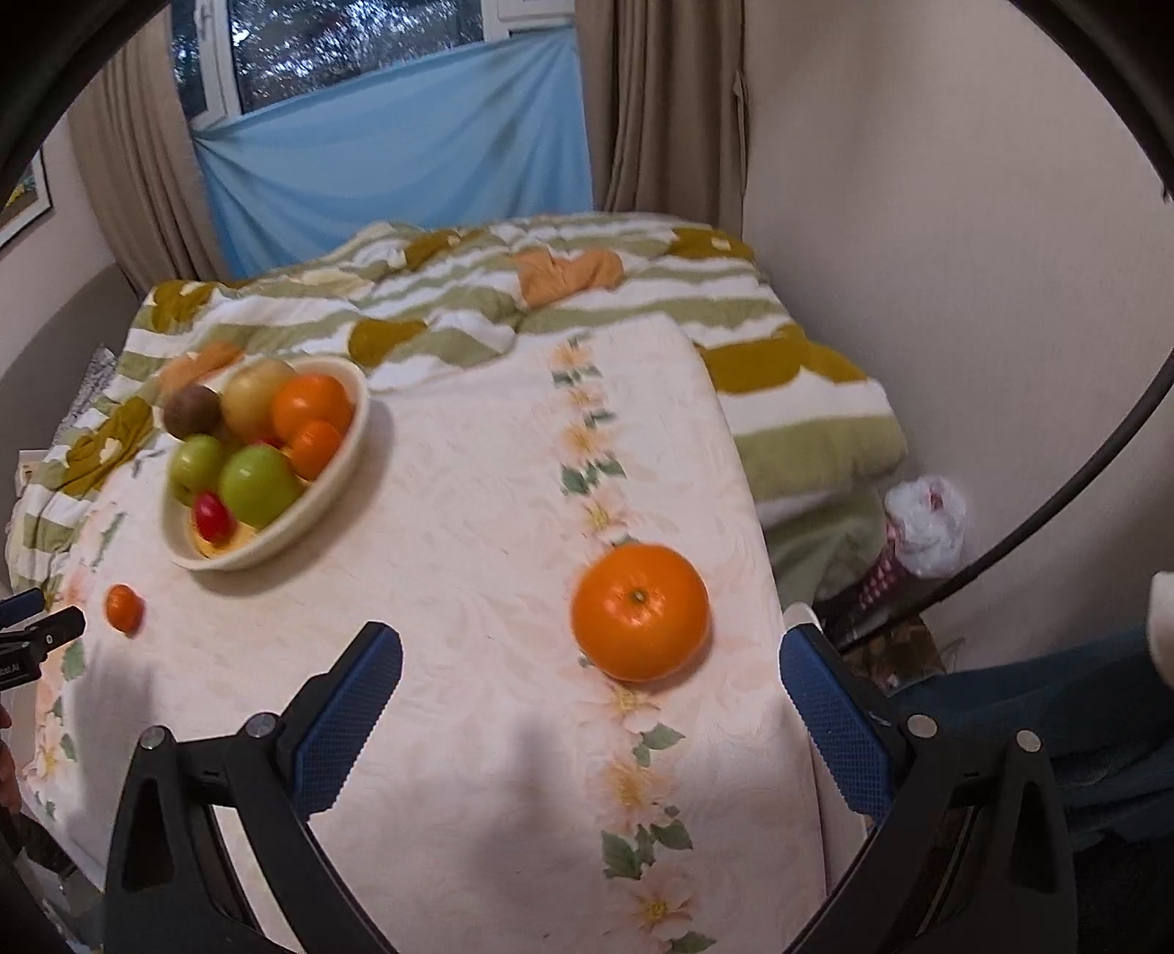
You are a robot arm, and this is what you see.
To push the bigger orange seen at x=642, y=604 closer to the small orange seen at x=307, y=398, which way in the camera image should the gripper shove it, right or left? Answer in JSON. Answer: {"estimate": "left"}
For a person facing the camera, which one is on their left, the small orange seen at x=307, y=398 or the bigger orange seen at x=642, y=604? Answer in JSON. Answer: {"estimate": "the bigger orange"}
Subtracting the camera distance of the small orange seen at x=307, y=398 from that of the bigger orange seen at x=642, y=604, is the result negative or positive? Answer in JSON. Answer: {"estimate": "negative"}
